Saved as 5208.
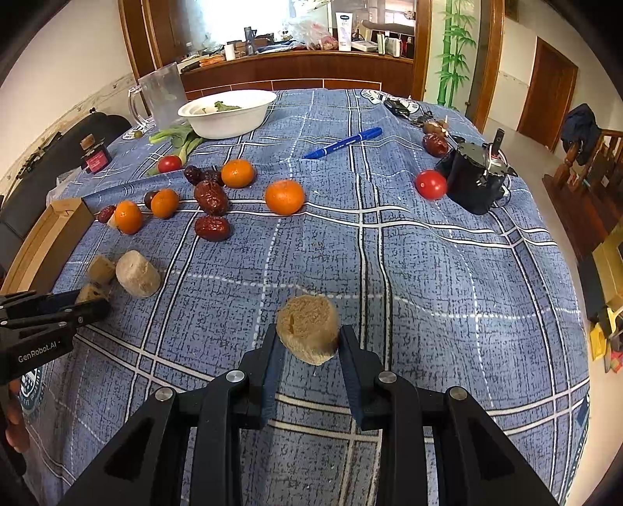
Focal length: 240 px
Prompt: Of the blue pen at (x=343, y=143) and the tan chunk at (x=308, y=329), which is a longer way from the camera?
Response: blue pen

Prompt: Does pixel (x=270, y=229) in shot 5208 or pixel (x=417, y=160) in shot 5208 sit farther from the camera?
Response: pixel (x=417, y=160) in shot 5208

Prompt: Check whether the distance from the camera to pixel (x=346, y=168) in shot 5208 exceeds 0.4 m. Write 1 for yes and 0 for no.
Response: 0

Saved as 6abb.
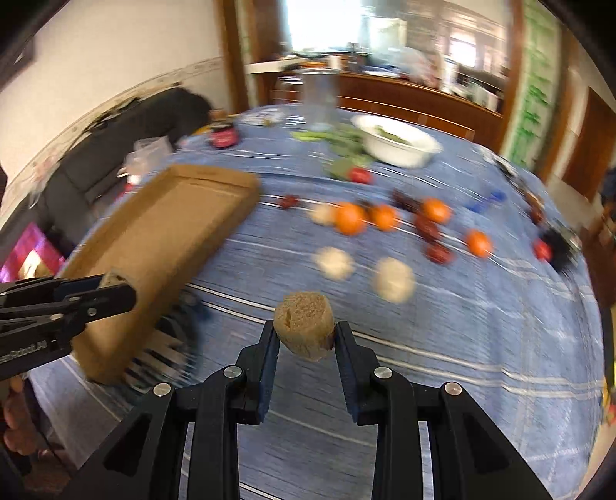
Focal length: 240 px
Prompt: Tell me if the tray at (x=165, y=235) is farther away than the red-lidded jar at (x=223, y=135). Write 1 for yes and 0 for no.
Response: 0

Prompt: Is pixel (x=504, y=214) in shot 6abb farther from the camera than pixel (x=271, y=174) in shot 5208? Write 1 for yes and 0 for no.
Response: 1

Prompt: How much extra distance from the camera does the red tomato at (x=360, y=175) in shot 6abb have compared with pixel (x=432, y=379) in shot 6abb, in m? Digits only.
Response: 0.14

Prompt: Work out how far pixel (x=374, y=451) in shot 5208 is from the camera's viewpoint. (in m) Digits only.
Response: 0.10

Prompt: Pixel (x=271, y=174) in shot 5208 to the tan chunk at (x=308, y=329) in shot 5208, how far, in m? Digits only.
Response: 0.19

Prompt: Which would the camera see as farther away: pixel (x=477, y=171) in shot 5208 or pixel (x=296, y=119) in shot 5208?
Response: pixel (x=296, y=119) in shot 5208

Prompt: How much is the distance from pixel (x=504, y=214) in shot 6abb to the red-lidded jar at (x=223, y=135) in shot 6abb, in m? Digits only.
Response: 0.55

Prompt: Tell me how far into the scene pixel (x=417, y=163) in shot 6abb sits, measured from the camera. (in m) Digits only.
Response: 0.34

